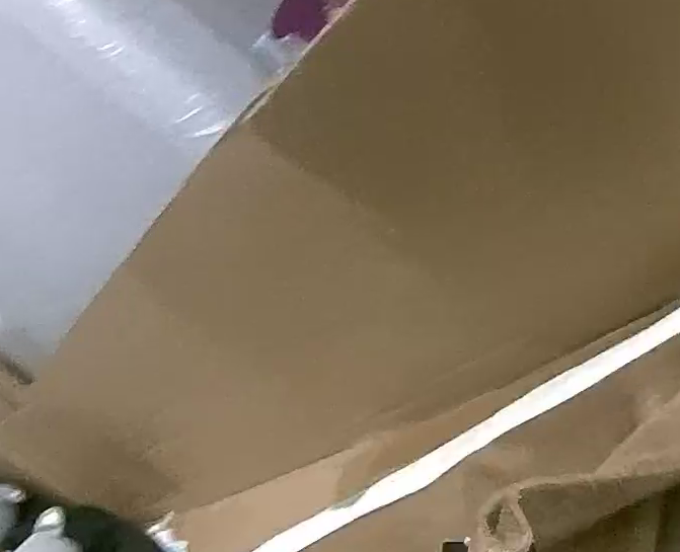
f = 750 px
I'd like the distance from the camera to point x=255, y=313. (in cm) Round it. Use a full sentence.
Relative to the camera, point x=255, y=313 sits at a depth of 48 centimetres.
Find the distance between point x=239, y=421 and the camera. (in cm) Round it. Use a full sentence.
In camera coordinates, point x=239, y=421 has a depth of 59 centimetres.
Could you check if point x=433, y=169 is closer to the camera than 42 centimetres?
Yep.
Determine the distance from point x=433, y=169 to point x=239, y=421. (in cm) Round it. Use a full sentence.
From point x=433, y=169 to point x=239, y=421 it is 34 centimetres.
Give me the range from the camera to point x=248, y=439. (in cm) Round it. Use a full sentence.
From the viewpoint of this photo, point x=248, y=439 is 61 centimetres away.
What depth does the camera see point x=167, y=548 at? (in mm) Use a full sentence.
Seen from the camera, point x=167, y=548 lies at a depth of 736 millimetres.
